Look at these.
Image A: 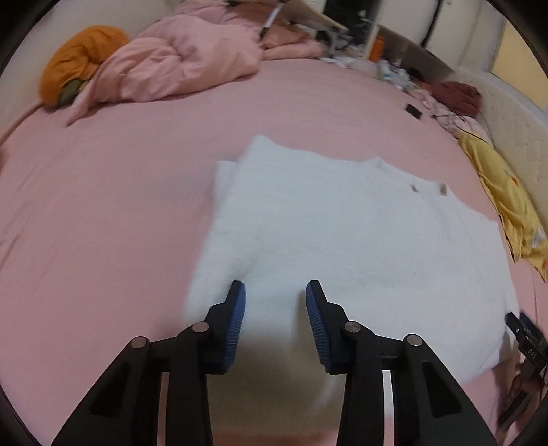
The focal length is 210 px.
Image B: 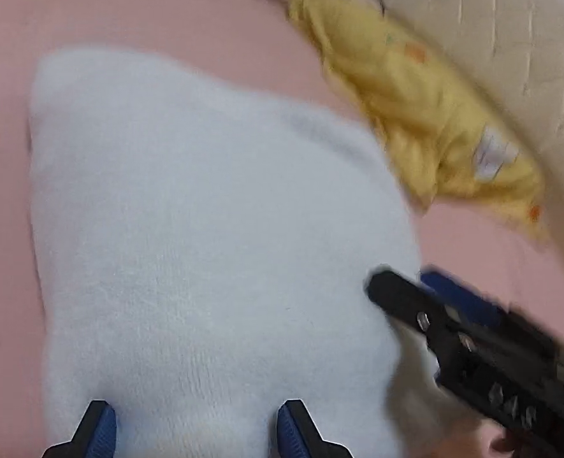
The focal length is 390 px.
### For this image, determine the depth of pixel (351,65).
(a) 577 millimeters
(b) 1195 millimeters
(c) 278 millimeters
(a) 577 millimeters

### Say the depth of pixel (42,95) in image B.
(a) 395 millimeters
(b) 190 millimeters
(b) 190 millimeters

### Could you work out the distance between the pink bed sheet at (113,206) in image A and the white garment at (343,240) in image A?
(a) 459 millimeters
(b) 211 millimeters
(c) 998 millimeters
(b) 211 millimeters

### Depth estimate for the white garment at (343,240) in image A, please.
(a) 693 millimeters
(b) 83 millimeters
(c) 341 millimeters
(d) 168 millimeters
(d) 168 millimeters

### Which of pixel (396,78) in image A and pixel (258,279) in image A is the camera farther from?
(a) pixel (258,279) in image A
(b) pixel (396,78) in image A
(b) pixel (396,78) in image A

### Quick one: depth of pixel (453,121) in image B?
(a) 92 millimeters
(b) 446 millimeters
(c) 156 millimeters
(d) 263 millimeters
(b) 446 millimeters

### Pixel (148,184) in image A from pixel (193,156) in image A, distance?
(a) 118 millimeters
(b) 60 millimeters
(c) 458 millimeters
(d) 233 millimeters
(b) 60 millimeters

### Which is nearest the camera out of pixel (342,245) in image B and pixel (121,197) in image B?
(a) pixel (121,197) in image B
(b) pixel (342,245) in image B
(a) pixel (121,197) in image B

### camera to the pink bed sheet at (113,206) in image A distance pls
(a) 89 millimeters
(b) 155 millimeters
(b) 155 millimeters

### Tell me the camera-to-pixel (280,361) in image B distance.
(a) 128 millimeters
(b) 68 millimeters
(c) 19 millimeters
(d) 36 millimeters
(a) 128 millimeters

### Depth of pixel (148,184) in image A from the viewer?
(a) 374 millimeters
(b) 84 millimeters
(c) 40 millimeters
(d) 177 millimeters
(d) 177 millimeters

